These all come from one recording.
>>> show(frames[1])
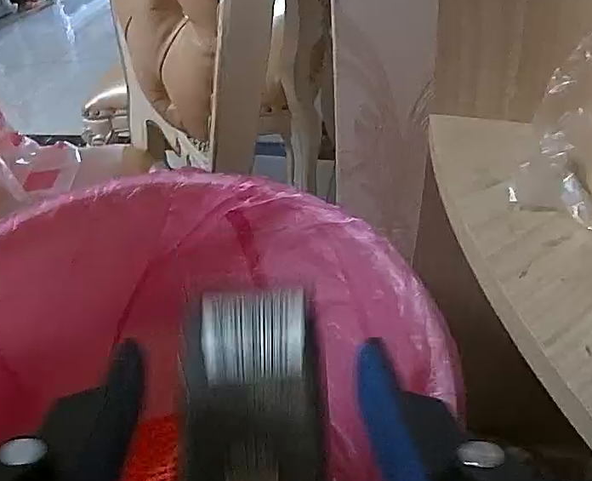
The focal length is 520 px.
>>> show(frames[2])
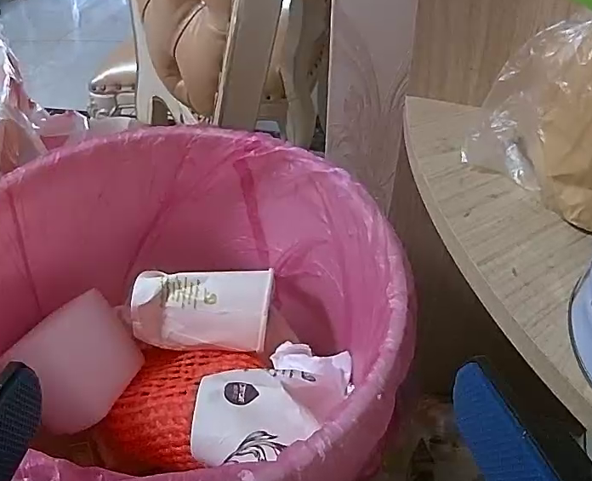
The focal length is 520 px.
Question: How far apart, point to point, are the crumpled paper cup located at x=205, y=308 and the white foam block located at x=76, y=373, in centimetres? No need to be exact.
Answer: 9

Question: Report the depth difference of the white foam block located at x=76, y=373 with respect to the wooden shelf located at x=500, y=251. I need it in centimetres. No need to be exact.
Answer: 6

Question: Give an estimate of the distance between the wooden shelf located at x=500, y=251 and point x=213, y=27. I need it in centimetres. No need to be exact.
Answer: 38

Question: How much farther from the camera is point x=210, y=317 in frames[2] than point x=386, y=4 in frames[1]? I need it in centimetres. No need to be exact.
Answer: 6

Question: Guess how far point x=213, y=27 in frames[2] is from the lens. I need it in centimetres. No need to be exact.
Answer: 49

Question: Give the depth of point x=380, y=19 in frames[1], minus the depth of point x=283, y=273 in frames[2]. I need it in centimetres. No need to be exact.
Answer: -10

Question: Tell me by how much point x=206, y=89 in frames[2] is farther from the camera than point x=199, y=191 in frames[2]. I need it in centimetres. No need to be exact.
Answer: 22

